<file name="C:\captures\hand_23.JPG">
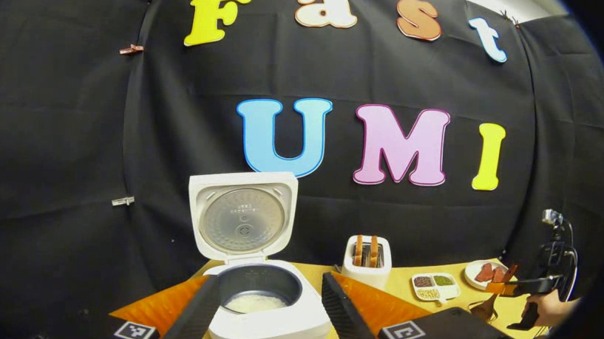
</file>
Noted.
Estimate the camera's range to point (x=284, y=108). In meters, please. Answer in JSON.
{"result_m": 0.790}
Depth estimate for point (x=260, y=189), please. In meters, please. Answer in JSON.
{"result_m": 0.496}
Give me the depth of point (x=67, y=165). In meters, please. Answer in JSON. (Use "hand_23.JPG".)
{"result_m": 0.495}
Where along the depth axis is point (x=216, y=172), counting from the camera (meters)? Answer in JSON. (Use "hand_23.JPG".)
{"result_m": 0.831}
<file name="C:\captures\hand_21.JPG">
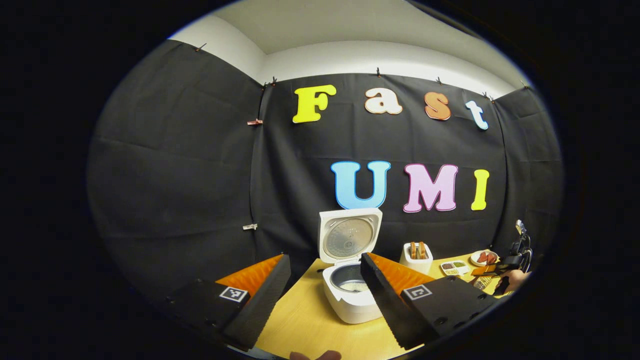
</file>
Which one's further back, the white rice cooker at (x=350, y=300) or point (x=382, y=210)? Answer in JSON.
{"result": "point (x=382, y=210)"}
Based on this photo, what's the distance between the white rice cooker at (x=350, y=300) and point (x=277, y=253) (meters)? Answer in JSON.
{"result_m": 0.759}
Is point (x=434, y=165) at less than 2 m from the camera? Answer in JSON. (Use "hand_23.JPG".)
{"result": true}
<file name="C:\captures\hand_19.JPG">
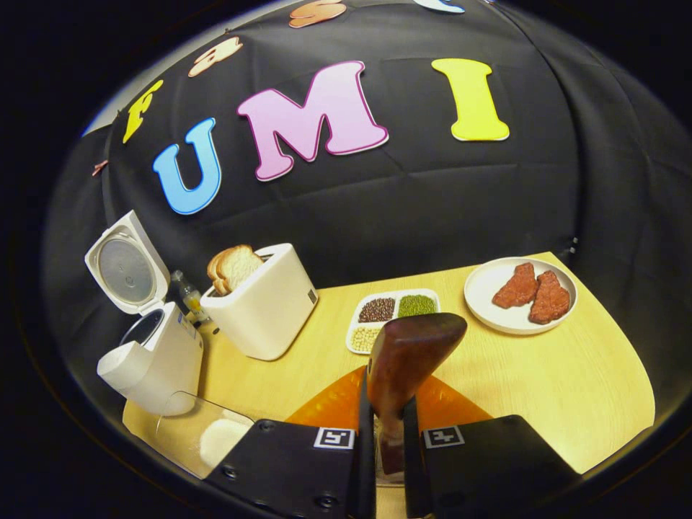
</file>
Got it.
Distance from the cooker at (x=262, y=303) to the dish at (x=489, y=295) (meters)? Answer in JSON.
{"result_m": 0.388}
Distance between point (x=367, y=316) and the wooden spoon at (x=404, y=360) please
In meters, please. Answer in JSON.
{"result_m": 0.345}
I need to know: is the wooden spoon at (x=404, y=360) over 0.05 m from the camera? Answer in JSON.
{"result": true}
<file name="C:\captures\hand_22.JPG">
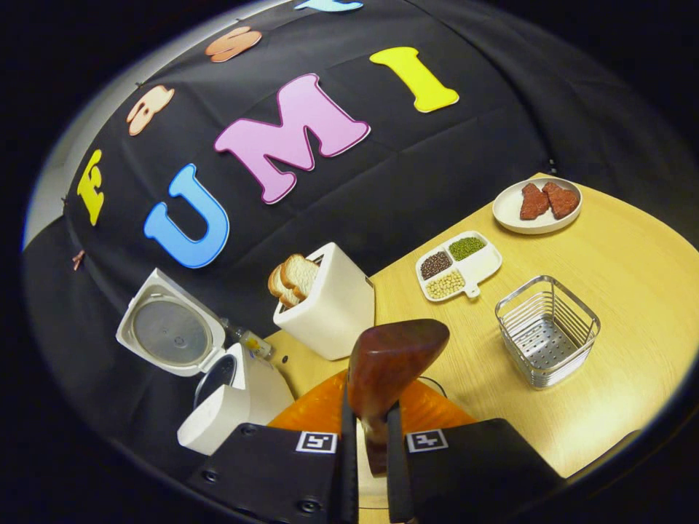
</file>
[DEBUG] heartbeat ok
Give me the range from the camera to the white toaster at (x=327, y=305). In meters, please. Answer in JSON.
{"result_m": 0.368}
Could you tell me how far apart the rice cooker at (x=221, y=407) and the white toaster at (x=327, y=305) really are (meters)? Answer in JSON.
{"result_m": 0.246}
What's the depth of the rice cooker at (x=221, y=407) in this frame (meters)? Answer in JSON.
{"result_m": 0.213}
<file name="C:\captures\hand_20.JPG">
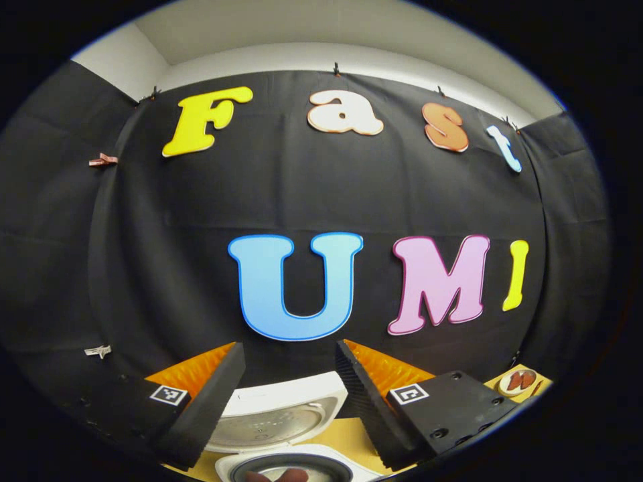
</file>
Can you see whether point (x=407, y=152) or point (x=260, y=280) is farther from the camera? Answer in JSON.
{"result": "point (x=407, y=152)"}
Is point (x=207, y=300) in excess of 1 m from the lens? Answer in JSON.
{"result": false}
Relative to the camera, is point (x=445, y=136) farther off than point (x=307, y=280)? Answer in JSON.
{"result": true}
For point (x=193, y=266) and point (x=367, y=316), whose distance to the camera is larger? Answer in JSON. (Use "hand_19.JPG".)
{"result": "point (x=193, y=266)"}
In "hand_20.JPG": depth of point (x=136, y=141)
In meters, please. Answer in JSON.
{"result_m": 0.473}
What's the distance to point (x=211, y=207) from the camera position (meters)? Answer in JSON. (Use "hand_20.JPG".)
{"result_m": 0.496}
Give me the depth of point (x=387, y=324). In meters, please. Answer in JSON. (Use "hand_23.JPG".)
{"result_m": 0.077}
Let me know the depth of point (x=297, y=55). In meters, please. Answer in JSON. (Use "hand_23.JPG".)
{"result_m": 0.762}
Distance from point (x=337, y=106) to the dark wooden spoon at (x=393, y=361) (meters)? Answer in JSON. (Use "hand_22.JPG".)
{"result_m": 0.651}
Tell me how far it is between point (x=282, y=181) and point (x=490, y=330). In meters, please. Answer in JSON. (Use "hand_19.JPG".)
{"result_m": 0.590}
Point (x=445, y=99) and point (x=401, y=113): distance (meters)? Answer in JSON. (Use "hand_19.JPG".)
{"result_m": 0.119}
